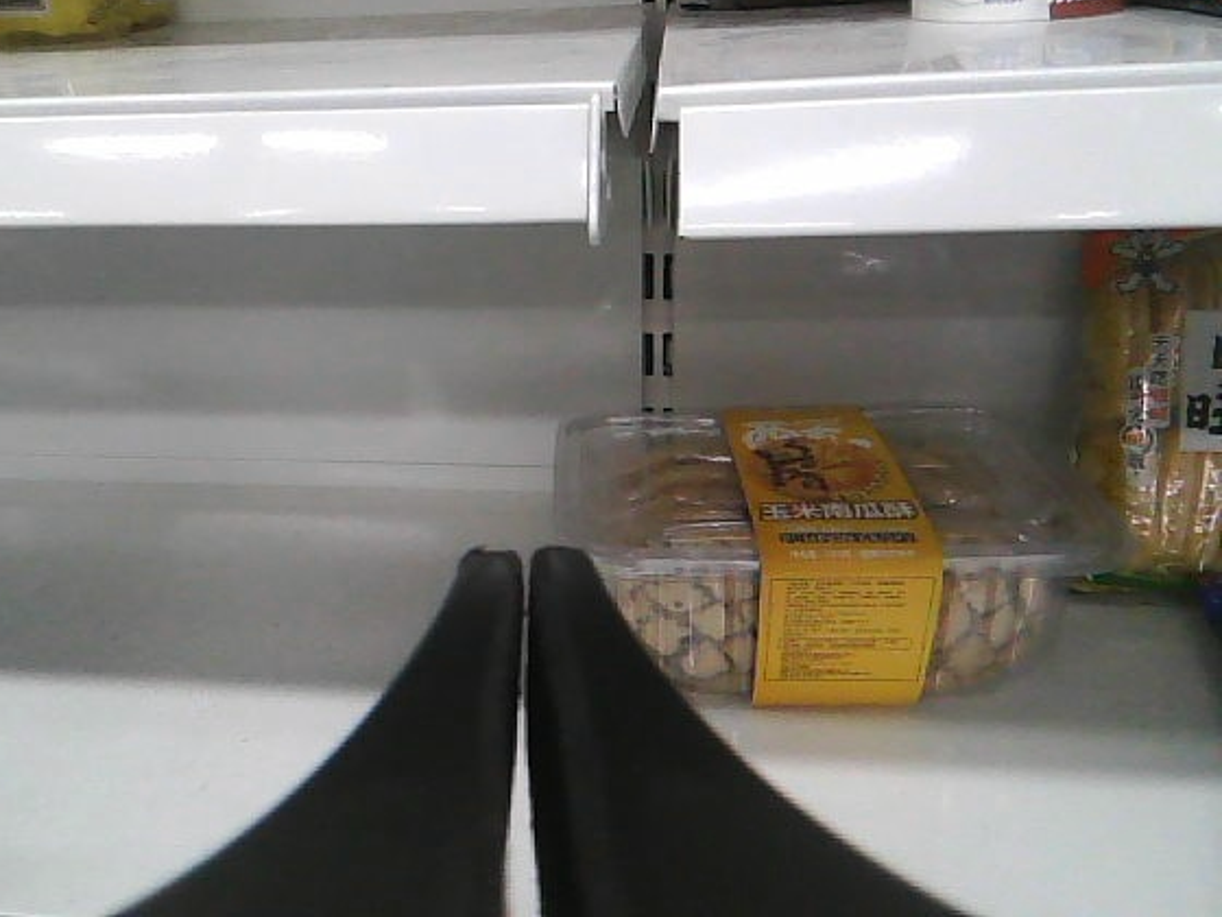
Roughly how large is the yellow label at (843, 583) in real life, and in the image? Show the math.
Real span ~ 14.9 cm
Edge pixels: (824, 408), (857, 703)
Span in pixels = sqrt((857 - 824)**2 + (703 - 408)**2) = 297 px
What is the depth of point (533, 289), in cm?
64.4
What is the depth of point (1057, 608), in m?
0.470
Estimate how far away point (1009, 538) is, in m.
0.446
